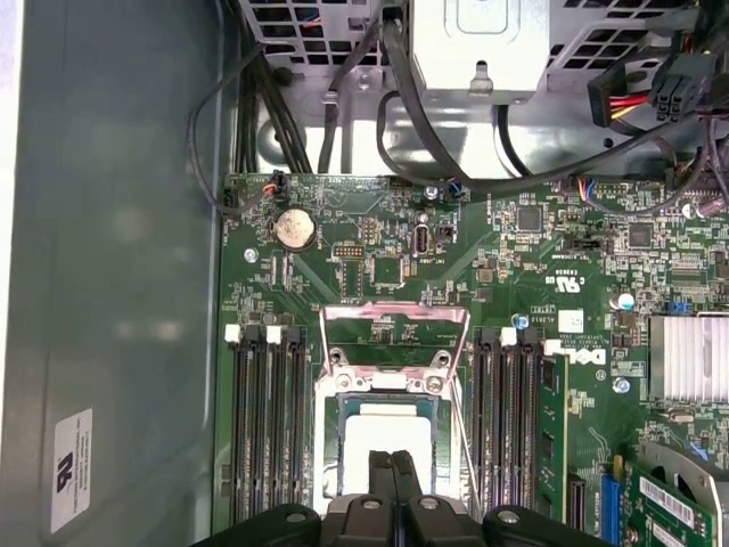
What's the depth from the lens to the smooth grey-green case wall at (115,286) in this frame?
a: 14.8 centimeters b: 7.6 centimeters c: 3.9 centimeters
a: 14.8 centimeters

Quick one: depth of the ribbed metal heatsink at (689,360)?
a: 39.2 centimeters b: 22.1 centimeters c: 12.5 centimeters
b: 22.1 centimeters

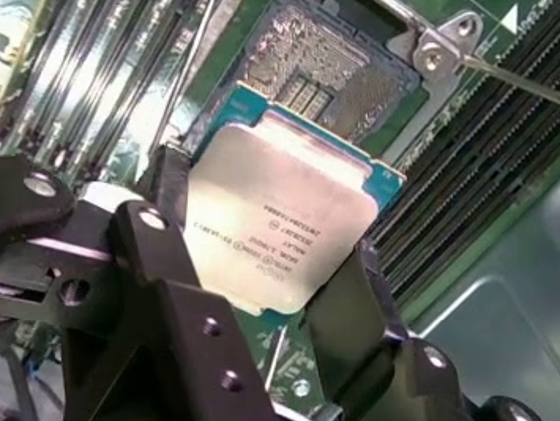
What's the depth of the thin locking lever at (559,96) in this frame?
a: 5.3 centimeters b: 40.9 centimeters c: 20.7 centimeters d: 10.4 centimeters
c: 20.7 centimeters

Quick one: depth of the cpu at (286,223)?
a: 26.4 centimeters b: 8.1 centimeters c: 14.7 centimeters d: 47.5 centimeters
c: 14.7 centimeters

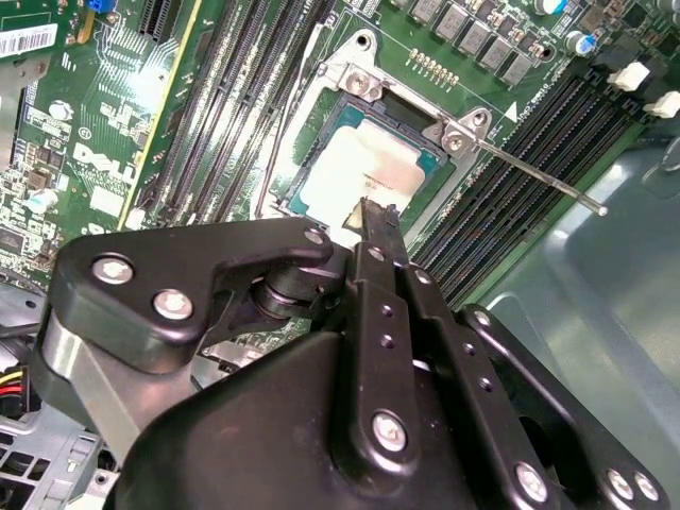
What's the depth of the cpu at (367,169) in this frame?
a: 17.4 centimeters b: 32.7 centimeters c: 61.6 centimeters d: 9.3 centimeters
a: 17.4 centimeters

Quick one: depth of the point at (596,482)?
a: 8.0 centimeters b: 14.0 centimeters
a: 8.0 centimeters

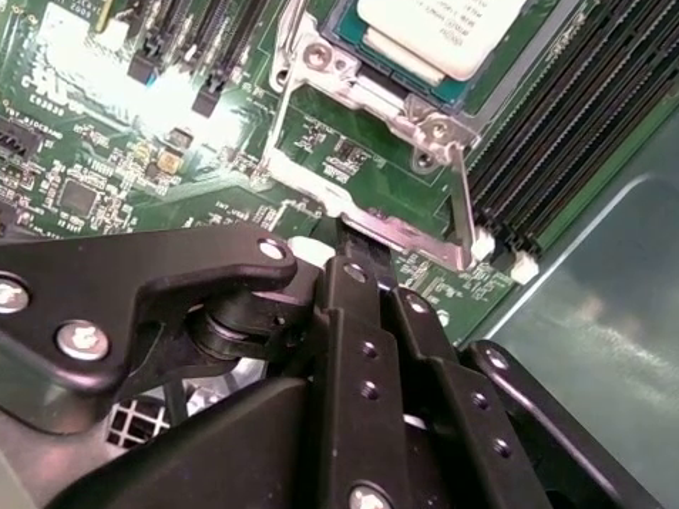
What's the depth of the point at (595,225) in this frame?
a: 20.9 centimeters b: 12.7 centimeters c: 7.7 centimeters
a: 20.9 centimeters

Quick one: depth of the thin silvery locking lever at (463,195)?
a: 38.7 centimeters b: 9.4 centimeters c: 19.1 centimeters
c: 19.1 centimeters

